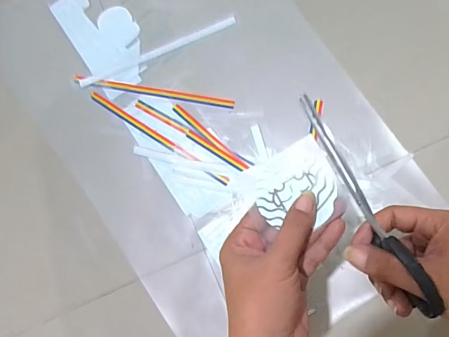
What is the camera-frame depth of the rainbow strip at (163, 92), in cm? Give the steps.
Edge pixels: (74, 78), (234, 105)
Actual size parallel to the image plane ≈ 21.4 cm
Apparent size = √((234 − 74)² + (105 − 78)²) = 162 px
Focal length ≈ 410 px
Distance = focal length × actual size / apparent size = 410 × 21.4 / 162 = 54.2 cm
